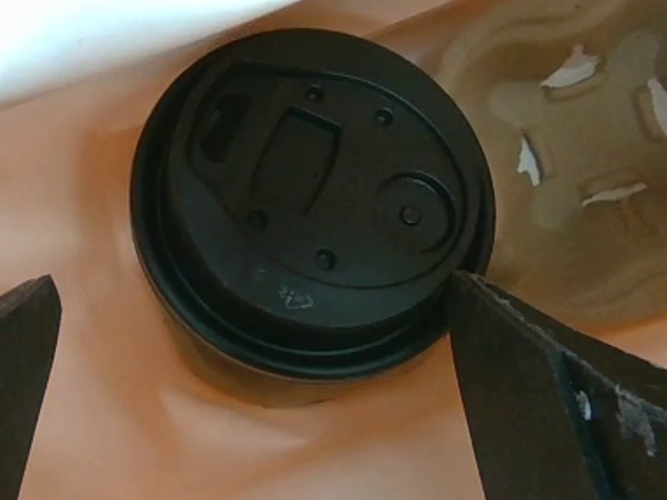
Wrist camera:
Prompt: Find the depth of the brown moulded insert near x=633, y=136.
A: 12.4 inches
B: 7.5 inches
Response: B

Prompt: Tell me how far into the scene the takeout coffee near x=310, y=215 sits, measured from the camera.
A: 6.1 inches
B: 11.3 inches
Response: A

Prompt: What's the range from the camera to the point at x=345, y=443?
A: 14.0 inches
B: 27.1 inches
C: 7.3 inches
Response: C

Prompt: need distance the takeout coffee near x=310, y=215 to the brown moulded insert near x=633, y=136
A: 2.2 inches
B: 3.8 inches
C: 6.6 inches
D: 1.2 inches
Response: B

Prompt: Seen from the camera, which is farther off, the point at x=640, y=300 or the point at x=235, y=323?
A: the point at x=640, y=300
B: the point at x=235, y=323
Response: A

